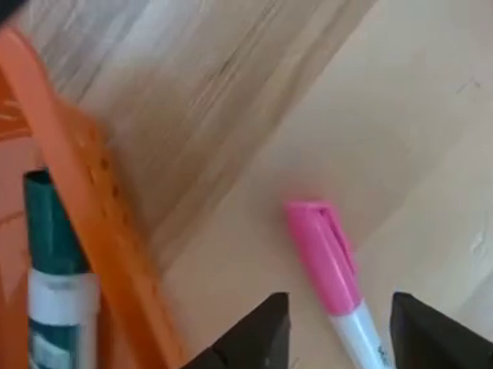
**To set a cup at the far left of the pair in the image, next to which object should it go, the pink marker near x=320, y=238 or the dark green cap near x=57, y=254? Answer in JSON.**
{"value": "the dark green cap"}

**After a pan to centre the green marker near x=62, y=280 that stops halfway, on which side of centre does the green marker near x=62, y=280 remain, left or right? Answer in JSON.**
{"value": "left"}

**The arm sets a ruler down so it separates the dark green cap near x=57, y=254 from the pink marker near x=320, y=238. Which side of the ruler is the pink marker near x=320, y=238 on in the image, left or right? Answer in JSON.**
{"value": "right"}

